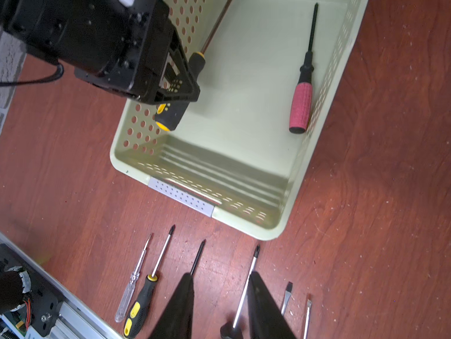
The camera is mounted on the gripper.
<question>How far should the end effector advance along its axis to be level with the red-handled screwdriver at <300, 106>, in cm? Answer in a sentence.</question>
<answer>The approach-axis offset between the TCP and the red-handled screwdriver at <300, 106> is 18.0 centimetres.</answer>
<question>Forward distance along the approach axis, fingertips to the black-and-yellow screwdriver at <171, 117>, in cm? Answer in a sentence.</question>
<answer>Along the tool axis, the black-and-yellow screwdriver at <171, 117> sits beyond the tool tip by 17.9 centimetres.</answer>
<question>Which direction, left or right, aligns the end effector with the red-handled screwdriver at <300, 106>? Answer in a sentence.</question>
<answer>To bring the tool in line with the red-handled screwdriver at <300, 106>, nudge it right.</answer>
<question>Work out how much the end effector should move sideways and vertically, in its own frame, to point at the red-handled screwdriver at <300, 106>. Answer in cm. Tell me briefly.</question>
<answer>You'd move 8.7 centimetres right and 5.1 centimetres up.</answer>
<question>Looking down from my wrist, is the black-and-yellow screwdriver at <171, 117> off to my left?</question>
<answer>yes</answer>
